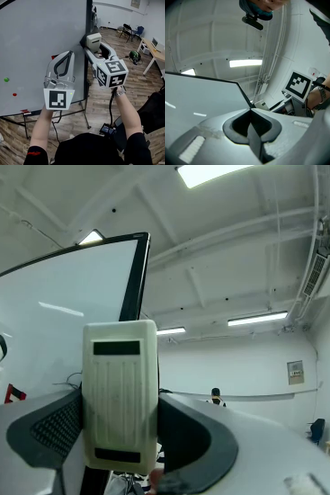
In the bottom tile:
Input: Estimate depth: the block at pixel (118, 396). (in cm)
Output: 7.7
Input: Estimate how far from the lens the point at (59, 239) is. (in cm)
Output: 179.3
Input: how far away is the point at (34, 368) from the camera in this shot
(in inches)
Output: 4.6
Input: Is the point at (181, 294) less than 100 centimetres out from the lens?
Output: no
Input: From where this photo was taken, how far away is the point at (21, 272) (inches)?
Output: 8.5
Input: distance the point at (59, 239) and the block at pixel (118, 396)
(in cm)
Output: 316.6
